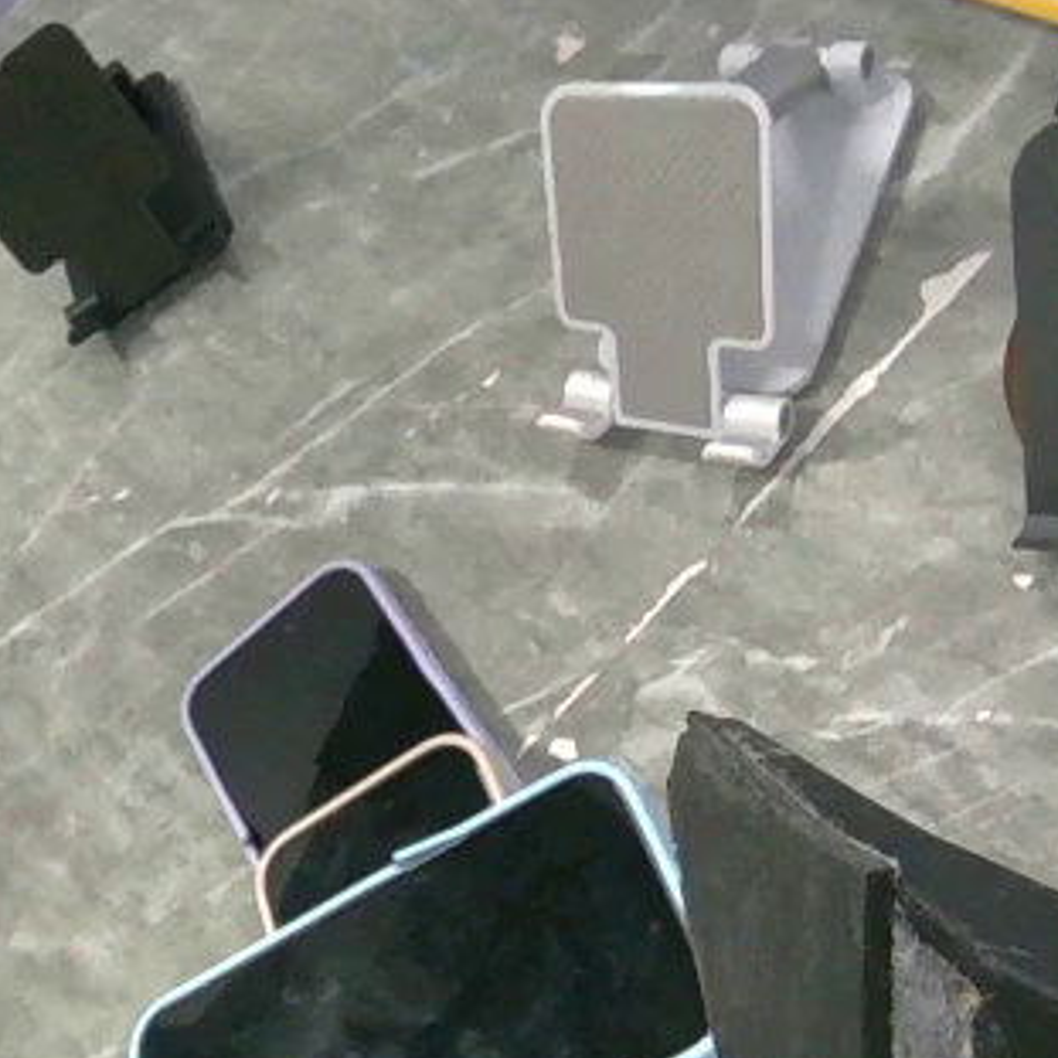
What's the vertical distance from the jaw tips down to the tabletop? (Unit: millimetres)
233 millimeters.

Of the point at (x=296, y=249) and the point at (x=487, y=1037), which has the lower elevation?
The point at (x=296, y=249).

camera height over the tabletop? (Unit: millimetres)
350 millimeters.

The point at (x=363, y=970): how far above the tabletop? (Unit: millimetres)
38 millimeters.

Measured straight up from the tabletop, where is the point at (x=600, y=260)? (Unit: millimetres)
48 millimeters.

